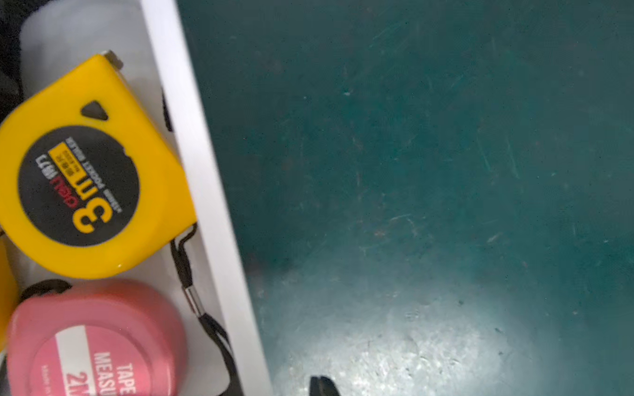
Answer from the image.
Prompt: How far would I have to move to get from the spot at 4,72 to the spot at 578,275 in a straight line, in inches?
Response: Just about 9.4 in.

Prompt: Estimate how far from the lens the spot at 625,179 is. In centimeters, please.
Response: Around 15.0 cm.

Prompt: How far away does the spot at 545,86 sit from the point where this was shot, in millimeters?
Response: Around 141 mm.

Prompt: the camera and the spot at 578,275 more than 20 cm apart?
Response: no

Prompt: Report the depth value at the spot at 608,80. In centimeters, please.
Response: Depth: 14.5 cm.

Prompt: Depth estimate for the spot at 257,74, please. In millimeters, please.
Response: That's 120 mm.

